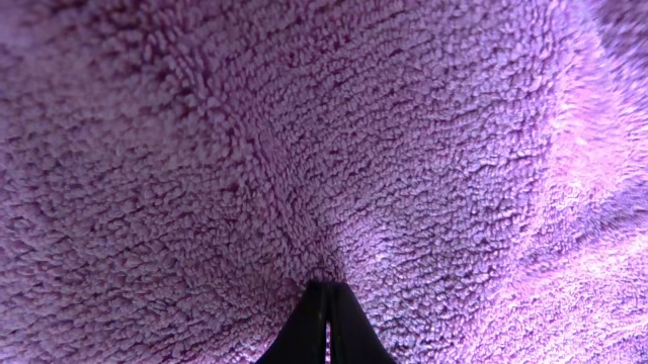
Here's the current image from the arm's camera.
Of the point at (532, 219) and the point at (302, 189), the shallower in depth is the point at (302, 189).
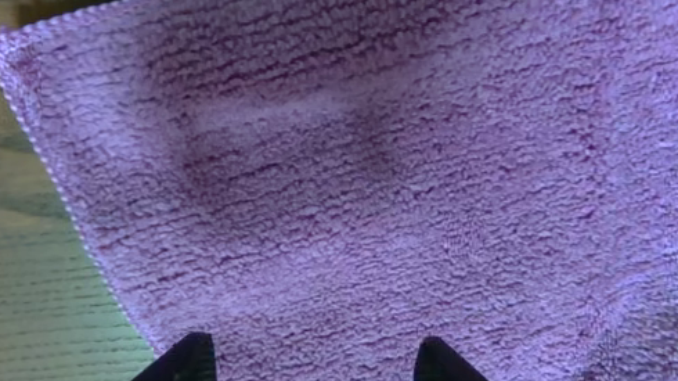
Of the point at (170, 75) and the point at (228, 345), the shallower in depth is the point at (170, 75).
